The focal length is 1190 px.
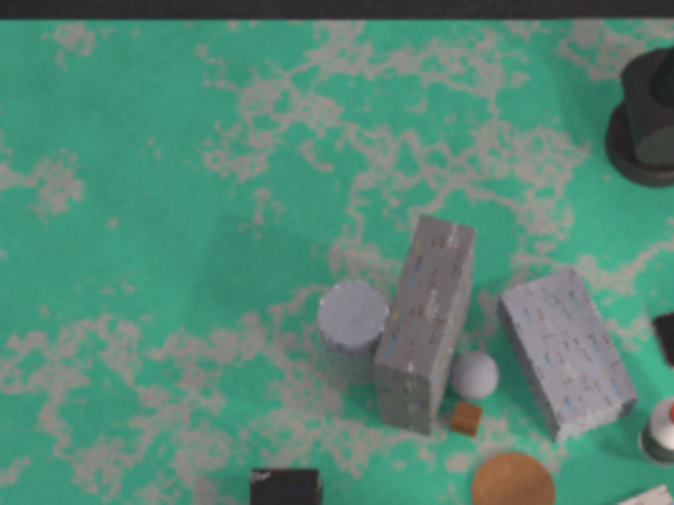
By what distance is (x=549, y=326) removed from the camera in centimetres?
135.3

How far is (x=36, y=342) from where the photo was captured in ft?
4.81

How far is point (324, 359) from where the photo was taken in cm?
142.8

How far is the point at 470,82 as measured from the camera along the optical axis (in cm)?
157.4

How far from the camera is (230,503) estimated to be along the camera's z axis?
4.469 ft

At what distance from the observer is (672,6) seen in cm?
256.8
